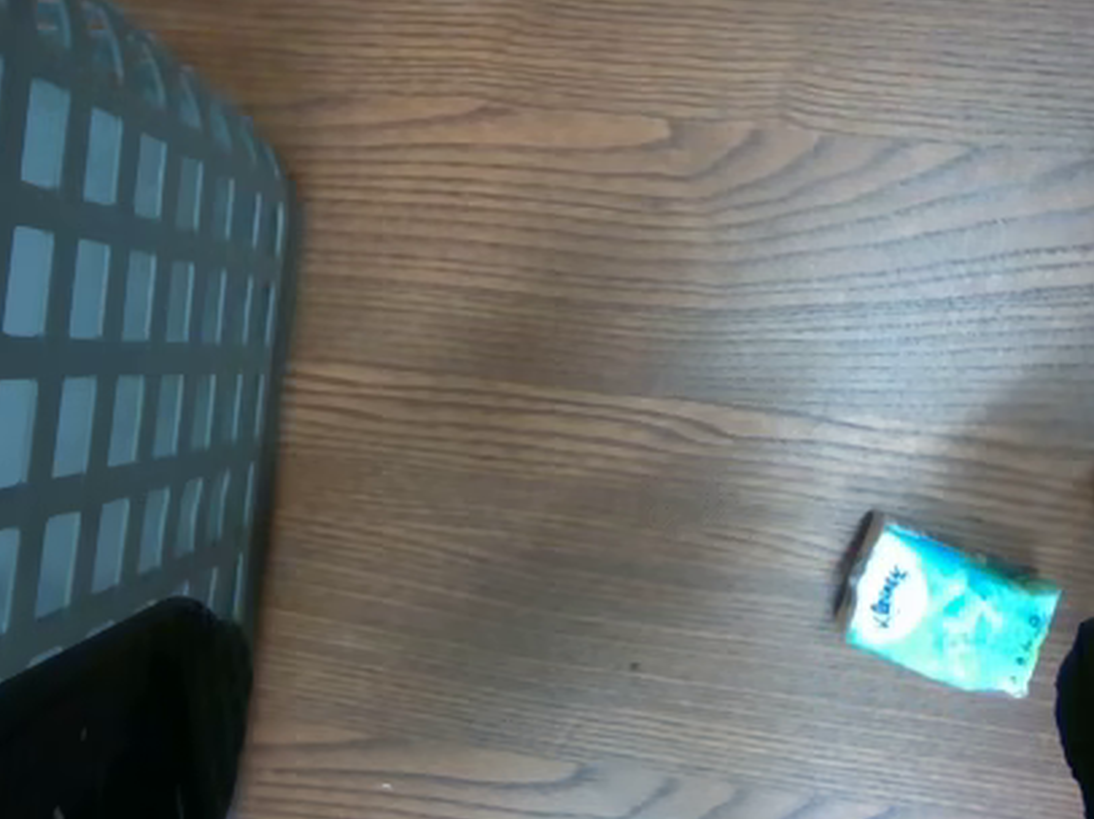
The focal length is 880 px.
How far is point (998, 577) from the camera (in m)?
0.344
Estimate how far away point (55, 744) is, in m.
0.070
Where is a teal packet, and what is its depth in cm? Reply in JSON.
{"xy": [949, 612], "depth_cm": 34.3}
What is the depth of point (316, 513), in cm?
39.4
